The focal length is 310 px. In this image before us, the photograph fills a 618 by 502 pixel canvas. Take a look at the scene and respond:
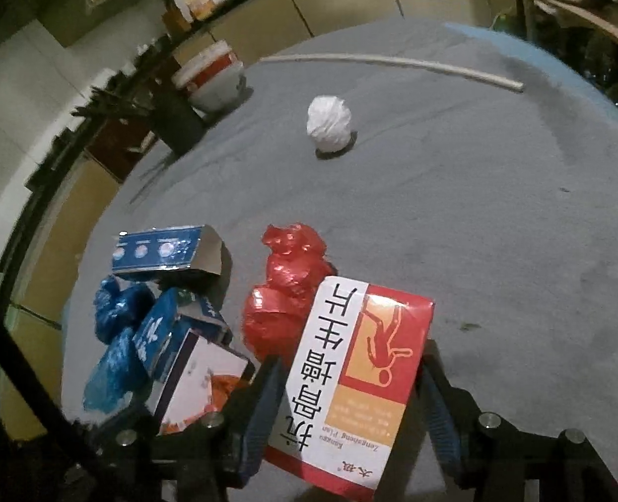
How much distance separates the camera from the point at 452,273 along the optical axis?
0.170 m

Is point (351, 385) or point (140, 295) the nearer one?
point (351, 385)

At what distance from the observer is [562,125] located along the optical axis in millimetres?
172

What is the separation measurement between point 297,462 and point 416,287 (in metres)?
0.124

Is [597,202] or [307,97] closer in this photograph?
[597,202]

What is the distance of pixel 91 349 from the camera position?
34.6 centimetres

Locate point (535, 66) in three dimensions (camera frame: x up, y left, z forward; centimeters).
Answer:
(21.3, -23.5, 21.9)

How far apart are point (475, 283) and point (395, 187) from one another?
0.326 ft

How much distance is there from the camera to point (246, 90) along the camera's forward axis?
0.511 meters

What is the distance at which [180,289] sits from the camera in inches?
9.08

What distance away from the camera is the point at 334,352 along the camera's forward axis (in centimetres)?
10.9

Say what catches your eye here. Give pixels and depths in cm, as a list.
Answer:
- long white stick [391, 62]: 33.8 cm
- round grey table [490, 209]: 17.8 cm
- red-and-white box [366, 353]: 10.5 cm
- white crumpled ball [328, 122]: 26.0 cm

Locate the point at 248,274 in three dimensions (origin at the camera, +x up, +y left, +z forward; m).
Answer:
(-0.019, 0.050, 0.251)

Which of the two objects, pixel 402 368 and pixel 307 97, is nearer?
pixel 402 368

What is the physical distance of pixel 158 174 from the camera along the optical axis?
505 millimetres

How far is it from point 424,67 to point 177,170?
39.1 centimetres

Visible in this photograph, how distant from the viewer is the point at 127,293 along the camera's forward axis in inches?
10.20

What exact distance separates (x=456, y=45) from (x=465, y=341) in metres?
0.383
